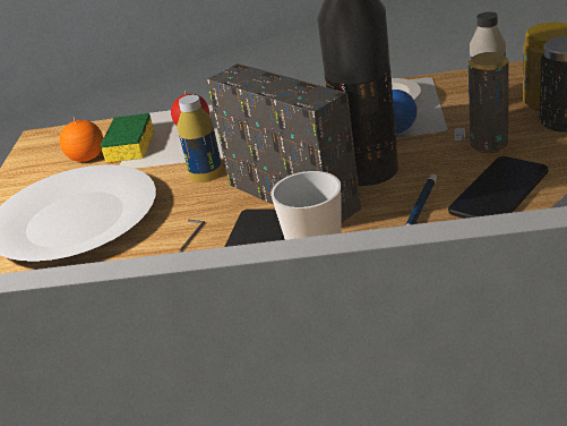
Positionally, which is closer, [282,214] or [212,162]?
[282,214]

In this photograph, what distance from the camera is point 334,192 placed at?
911 millimetres

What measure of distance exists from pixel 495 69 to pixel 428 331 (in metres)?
0.65

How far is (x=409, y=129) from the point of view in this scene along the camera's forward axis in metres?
1.21

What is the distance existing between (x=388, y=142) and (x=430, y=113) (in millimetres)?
202

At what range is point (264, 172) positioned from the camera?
1.07 metres

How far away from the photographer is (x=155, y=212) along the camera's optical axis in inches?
44.20

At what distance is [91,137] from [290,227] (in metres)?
0.51

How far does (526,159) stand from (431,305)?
677mm

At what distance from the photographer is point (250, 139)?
105.3 centimetres

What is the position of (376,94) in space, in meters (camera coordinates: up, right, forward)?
(0.155, 0.121, 1.025)

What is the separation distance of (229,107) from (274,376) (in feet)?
1.98

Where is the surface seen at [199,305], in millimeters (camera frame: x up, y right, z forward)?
(-56, -51, 475)

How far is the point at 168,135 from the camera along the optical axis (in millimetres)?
1325

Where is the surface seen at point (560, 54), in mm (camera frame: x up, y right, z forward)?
(215, 377, 1073)

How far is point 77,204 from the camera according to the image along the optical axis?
1169 millimetres

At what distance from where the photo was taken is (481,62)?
1056 millimetres

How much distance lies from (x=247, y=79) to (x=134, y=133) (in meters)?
0.31

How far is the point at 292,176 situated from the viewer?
921 mm
